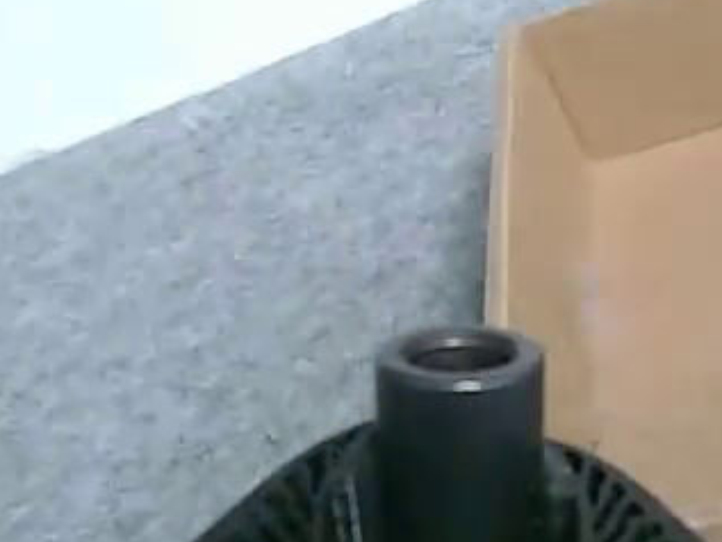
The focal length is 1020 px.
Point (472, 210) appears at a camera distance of 0.30 meters.
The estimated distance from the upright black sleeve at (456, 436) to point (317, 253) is 0.21 meters.
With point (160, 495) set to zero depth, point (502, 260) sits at -0.08 meters.
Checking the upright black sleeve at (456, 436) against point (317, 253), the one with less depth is the upright black sleeve at (456, 436).
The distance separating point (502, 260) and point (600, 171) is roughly 0.10 meters.
